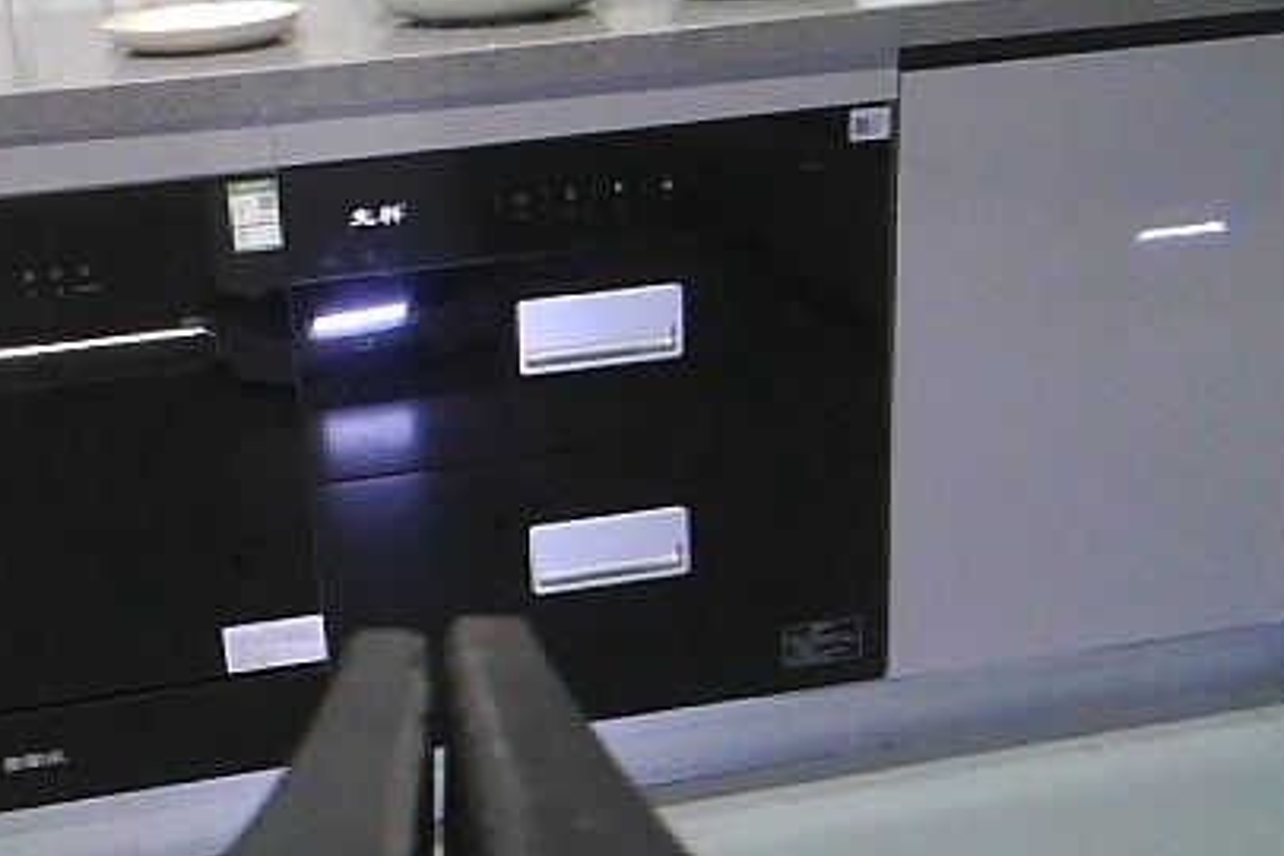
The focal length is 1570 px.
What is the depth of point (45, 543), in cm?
146.9
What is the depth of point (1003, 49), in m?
1.460
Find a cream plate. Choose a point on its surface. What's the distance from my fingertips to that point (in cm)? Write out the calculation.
Where the fingertips would meet: at (432, 734), depth ≈ 12.0 cm
Cream plate: at (198, 23), depth ≈ 158.6 cm
Forward = object depth − fingertip depth = 158.6 − 12.0 = 146.6 cm
Right of the fingertips ≈ -23.3 cm
Down from the fingertips ≈ -35.1 cm
Distance = √(forward² + right² + down²) = √(146.6² + (-23.3)² + (-35.1)²) = 152.5 cm
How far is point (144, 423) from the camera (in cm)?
144.9
